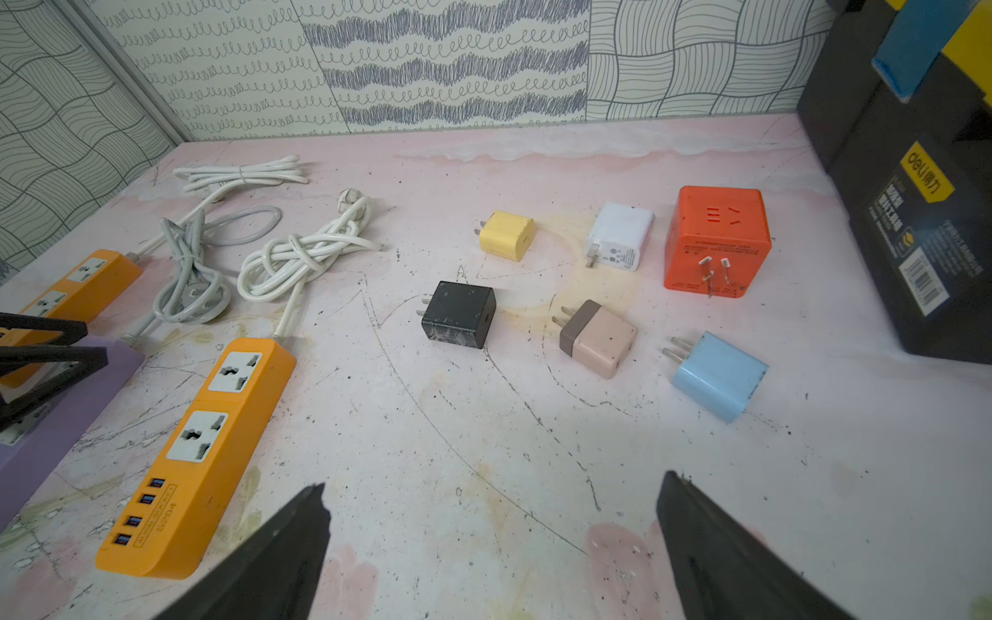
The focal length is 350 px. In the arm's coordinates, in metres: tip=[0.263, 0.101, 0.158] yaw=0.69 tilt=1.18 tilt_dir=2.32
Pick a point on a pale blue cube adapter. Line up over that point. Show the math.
Pale blue cube adapter: pixel (718, 375)
Spot straight below the gripper: (527, 570)
Error right in the image ≈ 0.134 m
Error up in the image ≈ 0.094 m
Image right, in the arm's axes = (cos(yaw), sin(yaw)) = (cos(0.69), sin(0.69)) = (0.771, 0.637)
Image up, in the arm's axes = (-sin(yaw), cos(yaw)) = (-0.637, 0.771)
Move = error right × image right + error up × image up = 0.134 × (0.771, 0.637) + 0.094 × (-0.637, 0.771) = (0.043, 0.158) m
Goal = tip + move = (0.263, 0.101) + (0.043, 0.158) = (0.306, 0.259) m
Length of the move = √(0.043² + 0.158²) = 0.164 m
Lined up before the move (within 0.02 m)? 0.164 ≥ 0.02, so no
